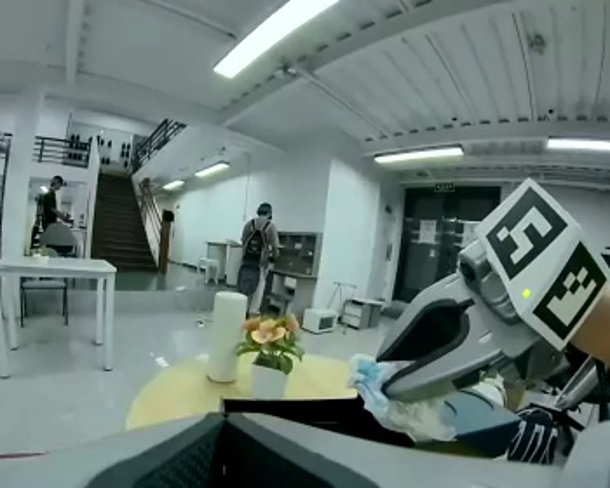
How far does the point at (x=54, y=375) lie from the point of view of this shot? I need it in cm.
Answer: 107 cm
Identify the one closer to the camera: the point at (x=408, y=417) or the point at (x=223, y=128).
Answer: the point at (x=408, y=417)
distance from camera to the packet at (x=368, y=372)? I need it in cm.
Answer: 23 cm
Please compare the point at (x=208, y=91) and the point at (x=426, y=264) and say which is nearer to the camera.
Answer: the point at (x=208, y=91)
